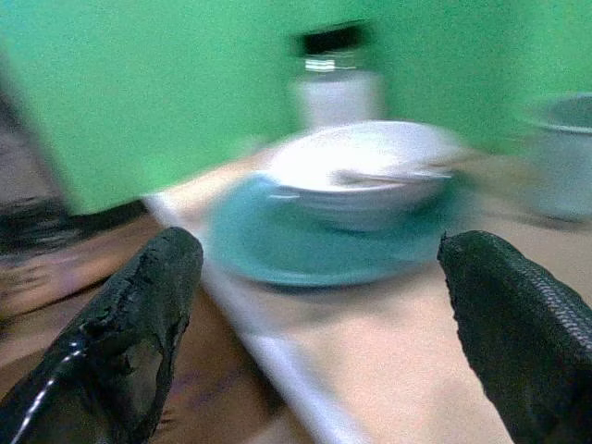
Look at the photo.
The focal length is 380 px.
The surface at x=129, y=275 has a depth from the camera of 7 cm.
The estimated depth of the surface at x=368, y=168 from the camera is 34 cm.
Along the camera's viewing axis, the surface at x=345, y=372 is 21 cm out.
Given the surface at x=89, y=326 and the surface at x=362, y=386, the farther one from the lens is the surface at x=362, y=386.
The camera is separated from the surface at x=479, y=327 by 8 cm.
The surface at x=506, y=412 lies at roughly 7 cm from the camera.
